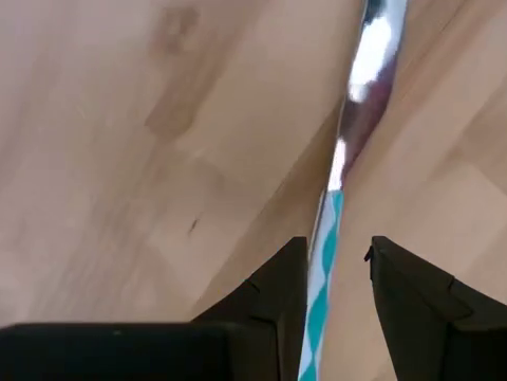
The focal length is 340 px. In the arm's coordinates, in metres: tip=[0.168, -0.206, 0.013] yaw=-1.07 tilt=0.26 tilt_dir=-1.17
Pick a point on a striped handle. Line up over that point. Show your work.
Striped handle: pixel (324, 245)
Going straight down, the gripper lands at: (323, 234)
Error right in the picture ≈ 0.000 m
Error up in the picture ≈ -0.004 m
Picture right, in the arm's axes = (cos(yaw), sin(yaw)) = (cos(-1.07), sin(-1.07)) = (0.480, -0.877)
Picture up, in the arm's axes = (-sin(yaw), cos(yaw)) = (0.877, 0.480)
Move = error right × picture right + error up × picture up = 0.000 × (0.480, -0.877) + (-0.004) × (0.877, 0.480) = (-0.004, -0.002) m
Goal = tip + move = (0.168, -0.206) + (-0.004, -0.002) = (0.164, -0.208) m
Distance to move = √((-0.004)² + (-0.002)²) = 0.004 m
Lined up before the move (within 0.02 m)? 0.004 < 0.02, so yes
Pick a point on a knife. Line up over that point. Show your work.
Knife: pixel (373, 65)
Going straight down, the gripper lands at: (323, 234)
Error right in the picture ≈ 0.015 m
Error up in the picture ≈ 0.055 m
Picture right, in the arm's axes = (cos(yaw), sin(yaw)) = (cos(-1.07), sin(-1.07)) = (0.480, -0.877)
Picture up, in the arm's axes = (-sin(yaw), cos(yaw)) = (0.877, 0.480)
Move = error right × picture right + error up × picture up = 0.015 × (0.480, -0.877) + 0.055 × (0.877, 0.480) = (0.055, 0.013) m
Goal = tip + move = (0.168, -0.206) + (0.055, 0.013) = (0.223, -0.193) m
Distance to move = √(0.055² + 0.013²) = 0.057 m
Lined up before the move (within 0.02 m)? 0.057 ≥ 0.02, so no
